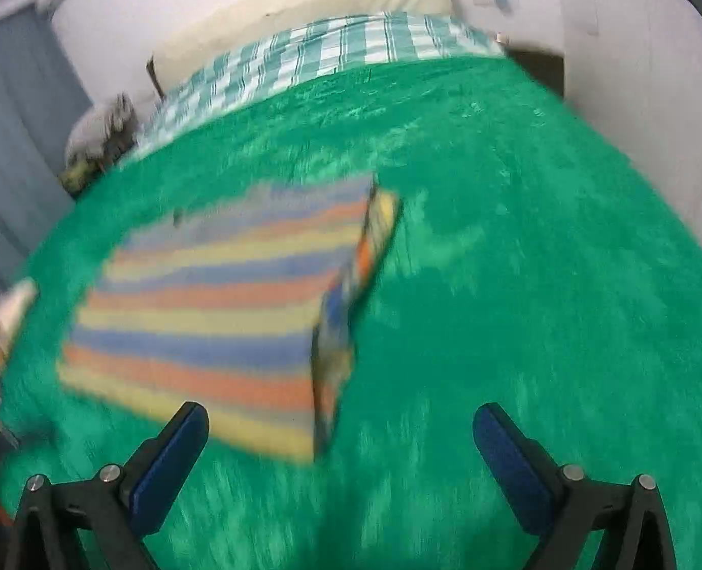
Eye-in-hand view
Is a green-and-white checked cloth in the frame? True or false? true
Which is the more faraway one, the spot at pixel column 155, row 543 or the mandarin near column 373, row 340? can't see any mandarin
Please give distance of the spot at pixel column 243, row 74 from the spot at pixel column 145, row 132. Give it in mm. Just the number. 853
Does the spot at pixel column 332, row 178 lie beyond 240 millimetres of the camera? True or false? true
